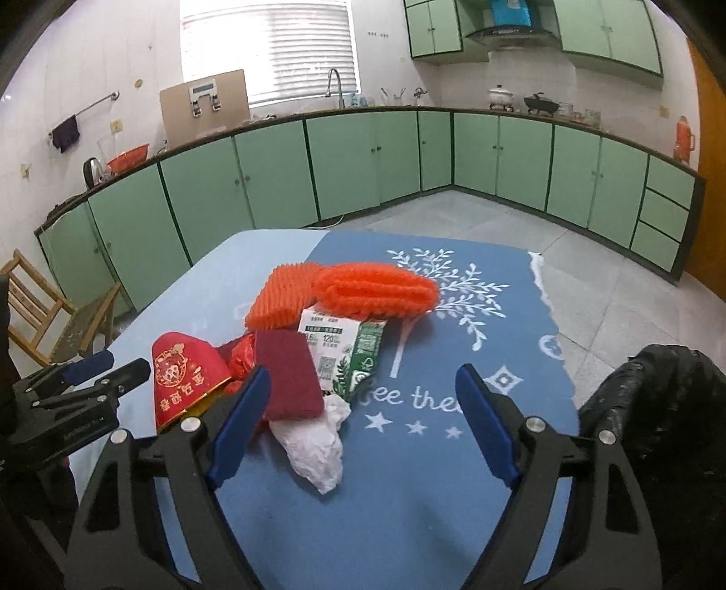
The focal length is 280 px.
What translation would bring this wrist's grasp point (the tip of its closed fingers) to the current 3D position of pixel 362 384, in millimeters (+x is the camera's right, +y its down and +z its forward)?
(-2, 28, 69)

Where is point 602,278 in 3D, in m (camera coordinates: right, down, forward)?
(1.251, -0.094, 1.056)

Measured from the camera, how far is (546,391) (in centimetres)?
17.9

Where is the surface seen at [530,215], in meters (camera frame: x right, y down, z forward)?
(1.227, -0.602, 1.727)

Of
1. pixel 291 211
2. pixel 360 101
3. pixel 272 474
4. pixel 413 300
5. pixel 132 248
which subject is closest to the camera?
pixel 272 474

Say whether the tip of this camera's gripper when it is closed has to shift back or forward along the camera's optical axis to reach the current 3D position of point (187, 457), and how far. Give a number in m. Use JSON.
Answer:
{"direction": "back", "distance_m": 0.075}

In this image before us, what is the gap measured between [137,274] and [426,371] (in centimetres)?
155.7

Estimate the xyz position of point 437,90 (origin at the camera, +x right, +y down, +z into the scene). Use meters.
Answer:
(0.765, -2.152, 2.248)

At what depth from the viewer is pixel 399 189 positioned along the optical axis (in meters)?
1.959

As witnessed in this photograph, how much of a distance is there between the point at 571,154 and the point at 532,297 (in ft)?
5.884

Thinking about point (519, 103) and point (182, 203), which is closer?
point (182, 203)

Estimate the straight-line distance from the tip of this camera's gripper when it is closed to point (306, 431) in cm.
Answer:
5.6

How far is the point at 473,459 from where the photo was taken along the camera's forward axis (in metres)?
0.152

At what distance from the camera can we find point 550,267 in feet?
3.886

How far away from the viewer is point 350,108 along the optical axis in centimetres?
145.0

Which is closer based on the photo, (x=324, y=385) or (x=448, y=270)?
(x=324, y=385)

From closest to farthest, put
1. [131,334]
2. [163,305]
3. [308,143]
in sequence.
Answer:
[131,334], [163,305], [308,143]

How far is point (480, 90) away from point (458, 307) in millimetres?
2778

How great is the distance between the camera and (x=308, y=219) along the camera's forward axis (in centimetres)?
167.8

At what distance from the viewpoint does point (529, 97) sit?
1.394 metres

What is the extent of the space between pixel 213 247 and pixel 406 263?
1.392m

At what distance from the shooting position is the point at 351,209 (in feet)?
5.956

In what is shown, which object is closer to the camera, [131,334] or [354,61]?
[131,334]

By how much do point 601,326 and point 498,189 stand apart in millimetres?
1460

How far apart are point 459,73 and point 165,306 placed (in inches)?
120.55

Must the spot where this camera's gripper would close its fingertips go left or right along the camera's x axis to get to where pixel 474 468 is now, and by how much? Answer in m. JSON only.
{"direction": "right", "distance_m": 0.071}

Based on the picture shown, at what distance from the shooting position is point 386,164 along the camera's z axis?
5.864 feet
